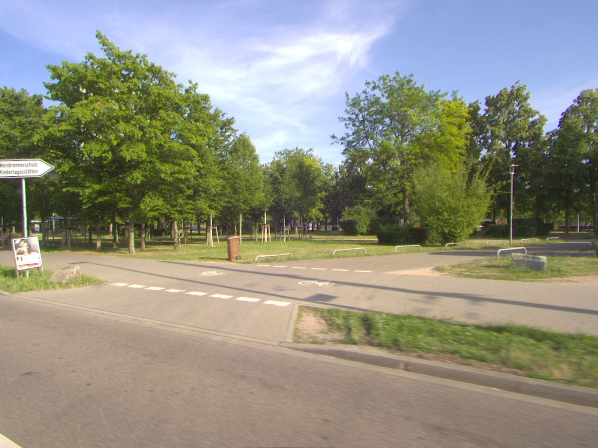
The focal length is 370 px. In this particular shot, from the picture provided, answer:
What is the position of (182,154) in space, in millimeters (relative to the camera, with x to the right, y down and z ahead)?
(-5612, -3217, 17494)

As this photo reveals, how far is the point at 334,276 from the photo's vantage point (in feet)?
32.8

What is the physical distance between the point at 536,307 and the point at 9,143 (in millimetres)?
30016

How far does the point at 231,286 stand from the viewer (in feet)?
29.0

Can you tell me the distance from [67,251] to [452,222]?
2205 cm

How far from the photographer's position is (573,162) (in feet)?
101

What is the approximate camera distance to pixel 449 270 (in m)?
10.5

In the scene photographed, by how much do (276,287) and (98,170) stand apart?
15490 millimetres

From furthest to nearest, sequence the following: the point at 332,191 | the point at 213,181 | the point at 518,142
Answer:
the point at 332,191 → the point at 518,142 → the point at 213,181

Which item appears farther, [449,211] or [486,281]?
[449,211]

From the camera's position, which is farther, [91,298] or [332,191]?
[332,191]

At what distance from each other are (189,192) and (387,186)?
16014mm

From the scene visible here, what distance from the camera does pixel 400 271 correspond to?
10645 mm

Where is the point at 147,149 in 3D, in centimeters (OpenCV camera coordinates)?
(-700, -330, 1673)

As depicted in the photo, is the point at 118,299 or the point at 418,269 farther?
the point at 418,269

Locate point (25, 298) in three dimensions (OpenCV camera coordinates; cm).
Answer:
(-634, 167, 818)

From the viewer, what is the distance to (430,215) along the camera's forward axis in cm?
2220

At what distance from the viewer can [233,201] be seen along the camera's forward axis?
25018mm

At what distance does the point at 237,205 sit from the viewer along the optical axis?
25.7m

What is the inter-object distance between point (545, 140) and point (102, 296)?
47616 millimetres

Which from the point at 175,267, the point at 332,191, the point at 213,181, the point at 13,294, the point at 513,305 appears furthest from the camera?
the point at 332,191

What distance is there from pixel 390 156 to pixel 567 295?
20.2m

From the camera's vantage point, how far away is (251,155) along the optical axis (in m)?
25.9
